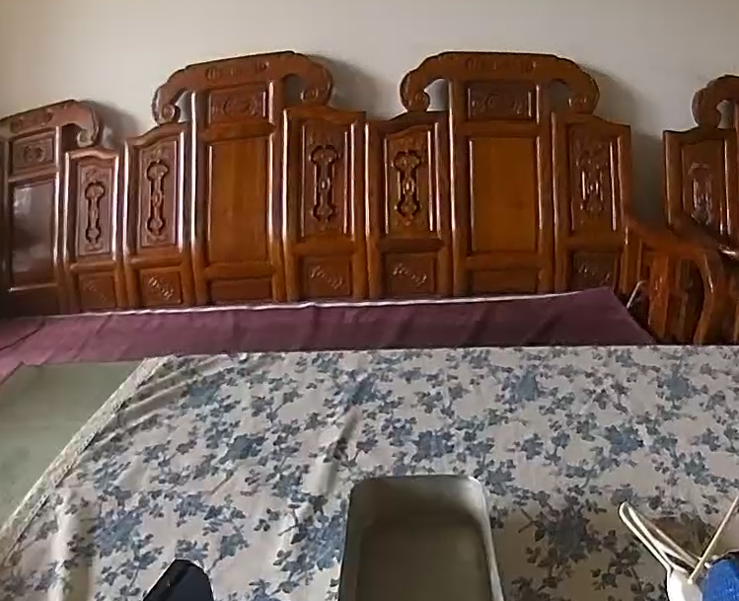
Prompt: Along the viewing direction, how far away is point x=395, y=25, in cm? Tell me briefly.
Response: In this image, the depth of point x=395, y=25 is roughly 153.6 centimetres.

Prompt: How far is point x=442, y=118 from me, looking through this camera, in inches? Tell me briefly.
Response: Point x=442, y=118 sits 60.8 inches from the camera.

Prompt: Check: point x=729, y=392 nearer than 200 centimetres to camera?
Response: yes

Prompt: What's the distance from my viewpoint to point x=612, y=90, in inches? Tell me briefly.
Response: The camera sees point x=612, y=90 at a depth of 59.6 inches.

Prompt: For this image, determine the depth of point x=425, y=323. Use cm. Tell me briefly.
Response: Point x=425, y=323 sits 137.5 centimetres from the camera.

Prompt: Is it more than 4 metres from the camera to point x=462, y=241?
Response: no

